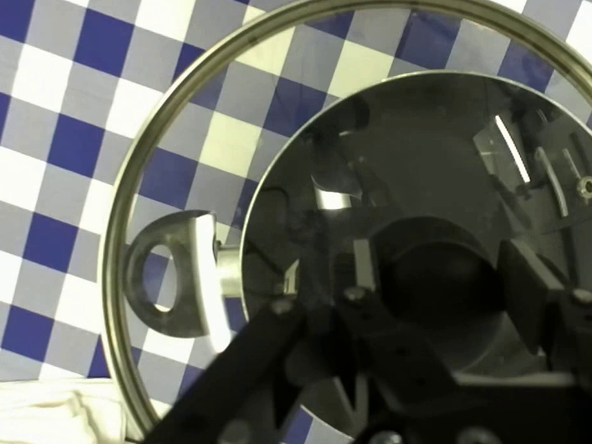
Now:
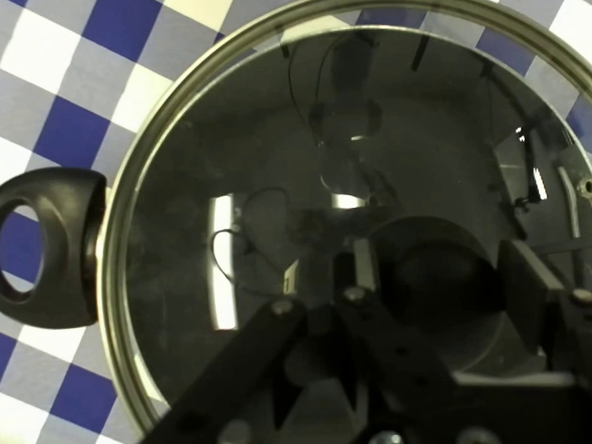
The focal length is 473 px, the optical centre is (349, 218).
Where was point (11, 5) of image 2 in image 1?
[109, 75]
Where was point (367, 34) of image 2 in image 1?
[417, 81]
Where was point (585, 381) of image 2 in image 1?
on the gripper
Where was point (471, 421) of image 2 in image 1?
on the gripper
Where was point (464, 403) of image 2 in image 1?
on the gripper
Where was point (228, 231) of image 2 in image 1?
hidden
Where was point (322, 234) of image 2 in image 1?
moved
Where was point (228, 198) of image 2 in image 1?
hidden
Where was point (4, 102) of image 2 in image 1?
[112, 156]
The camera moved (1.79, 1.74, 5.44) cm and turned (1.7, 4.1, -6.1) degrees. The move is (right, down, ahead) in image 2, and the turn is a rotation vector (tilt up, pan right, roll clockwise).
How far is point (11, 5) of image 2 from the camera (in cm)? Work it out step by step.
Same point in image 1: (109, 75)
Lens distortion: small
Without the rotation = (109, 75) rotated by (-1.7, -4.1, 6.1) degrees = (84, 58)
Shift in x = 84 − 11 = 73 px
Pixels from centre = 84 − 349 = -265 px
Depth = (focal length × move right − pixels from centre × move ahead) / shift = (473 × 1.79 − (-265) × 5.44) / 73 = (846.67 − (-1441.6)) / 73 = 2288.27 / 73 = 31.3 cm
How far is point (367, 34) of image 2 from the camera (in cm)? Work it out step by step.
Same point in image 1: (417, 81)
Lens distortion: small
Without the rotation = (417, 81) rotated by (-1.7, -4.1, 6.1) degrees = (396, 103)
Shift in y = 103 − 34 = 69 px
Pixels from centre = 103 − 218 = -115 px
Depth = (focal length × move down − pixels from centre × move ahead) / shift = (473 × 1.74 − (-115) × 5.44) / 69 = (823.02 − (-625.6)) / 69 = 1448.62 / 69 = 21.0 cm
